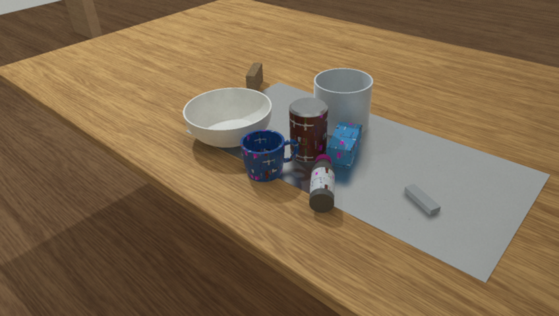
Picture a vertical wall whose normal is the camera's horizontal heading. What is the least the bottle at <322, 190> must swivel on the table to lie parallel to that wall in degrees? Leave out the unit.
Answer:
84
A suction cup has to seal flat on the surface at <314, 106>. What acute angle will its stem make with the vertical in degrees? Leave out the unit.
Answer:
0
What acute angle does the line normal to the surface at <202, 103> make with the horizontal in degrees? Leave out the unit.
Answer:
9
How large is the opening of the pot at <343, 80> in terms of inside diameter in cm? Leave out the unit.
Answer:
11.8
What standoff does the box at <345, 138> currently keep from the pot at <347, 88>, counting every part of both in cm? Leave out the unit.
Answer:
0.8
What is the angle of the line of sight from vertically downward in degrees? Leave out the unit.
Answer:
55
